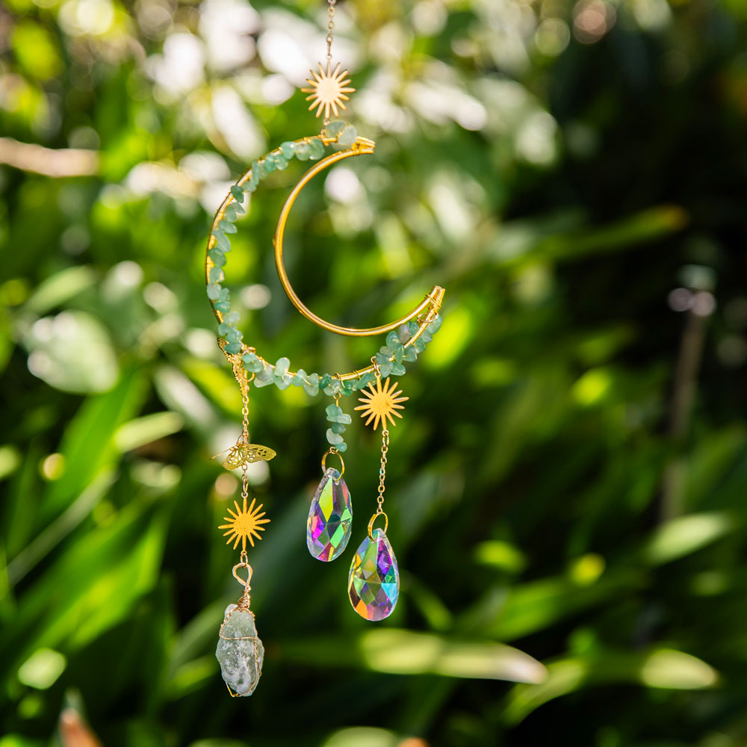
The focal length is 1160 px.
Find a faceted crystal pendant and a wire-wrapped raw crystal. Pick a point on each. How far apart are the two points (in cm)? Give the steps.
Faceted crystal pendant: at (329, 518), depth ≈ 48.2 cm
Wire-wrapped raw crystal: at (240, 651), depth ≈ 47.8 cm
Difference across the image ≈ 6.6 cm
Depth difference = 48.2 - 47.8 = 0.4 cm
Straight-line distance = sqrt(difference across the image^2 + depth difference^2) = sqrt(6.6^2 + 0.4^2) = 6.6 cm
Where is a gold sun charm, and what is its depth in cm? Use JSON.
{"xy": [328, 90], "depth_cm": 46.8}
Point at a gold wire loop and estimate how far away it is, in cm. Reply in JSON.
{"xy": [281, 267], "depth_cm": 46.9}
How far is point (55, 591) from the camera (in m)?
0.636
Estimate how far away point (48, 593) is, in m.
0.629
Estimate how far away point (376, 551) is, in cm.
49.1
